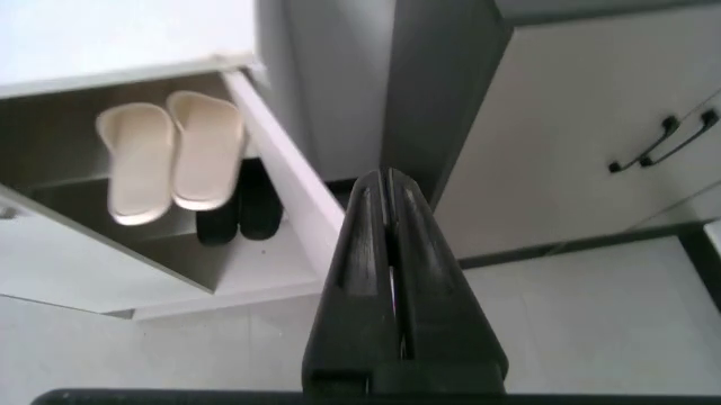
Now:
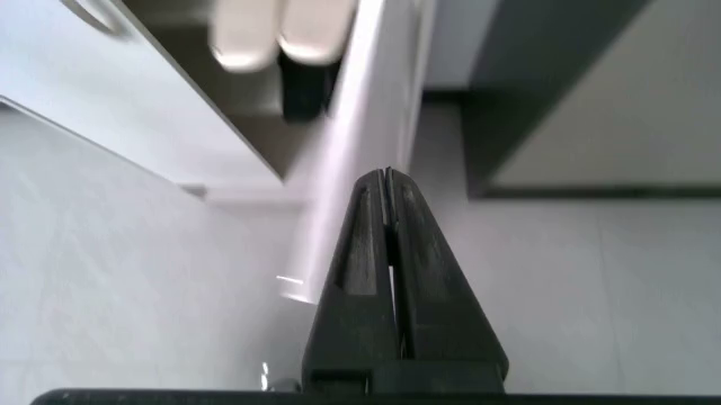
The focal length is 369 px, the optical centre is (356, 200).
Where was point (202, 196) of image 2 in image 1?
[129, 318]
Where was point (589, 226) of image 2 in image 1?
[509, 286]
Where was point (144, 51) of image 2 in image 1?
[40, 225]
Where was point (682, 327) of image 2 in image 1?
[605, 369]
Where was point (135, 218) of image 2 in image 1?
[54, 350]
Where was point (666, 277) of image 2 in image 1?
[582, 323]
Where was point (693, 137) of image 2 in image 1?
[556, 214]
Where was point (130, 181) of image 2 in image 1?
[47, 309]
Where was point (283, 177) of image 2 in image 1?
[211, 287]
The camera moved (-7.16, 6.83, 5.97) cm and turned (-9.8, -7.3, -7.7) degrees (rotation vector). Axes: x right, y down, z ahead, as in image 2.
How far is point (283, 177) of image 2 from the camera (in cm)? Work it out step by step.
In image 1: (211, 287)
Lens distortion: small
Without the rotation = (211, 287) rotated by (9.8, 7.3, 7.7) degrees = (260, 205)
Disparity in y = 205 - 177 = 28 px
Pixels from centre = 205 - 200 = 5 px
Depth = (focal length * move down - pixels from centre * move ahead) / disparity = (369 * 6.83 - 5 * 5.97) / 28 = (2520.27 - 29.85) / 28 = 2490.42 / 28 = 88.9 cm
